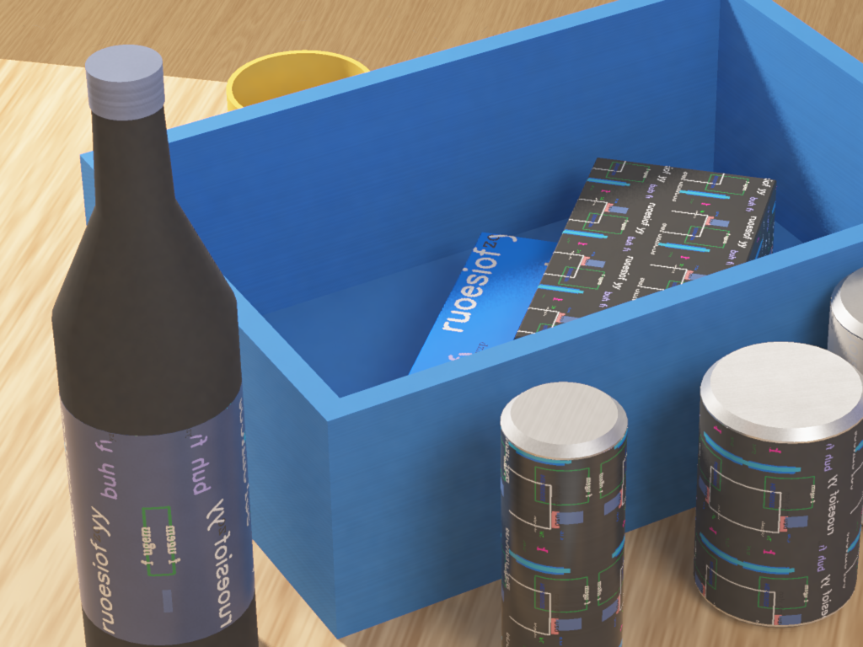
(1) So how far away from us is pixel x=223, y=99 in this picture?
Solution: 1.75 m.
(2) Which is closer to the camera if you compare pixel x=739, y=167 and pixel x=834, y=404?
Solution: Pixel x=834, y=404.
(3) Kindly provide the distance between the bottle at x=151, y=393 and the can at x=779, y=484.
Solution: 0.28 m.
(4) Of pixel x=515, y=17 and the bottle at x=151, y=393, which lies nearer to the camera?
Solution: The bottle at x=151, y=393.
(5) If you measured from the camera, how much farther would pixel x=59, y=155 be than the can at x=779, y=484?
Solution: 0.41 m.
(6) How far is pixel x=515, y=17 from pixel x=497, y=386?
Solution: 2.26 m.
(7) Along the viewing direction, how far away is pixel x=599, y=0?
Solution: 3.57 m.
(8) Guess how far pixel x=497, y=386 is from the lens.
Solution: 1.31 m.
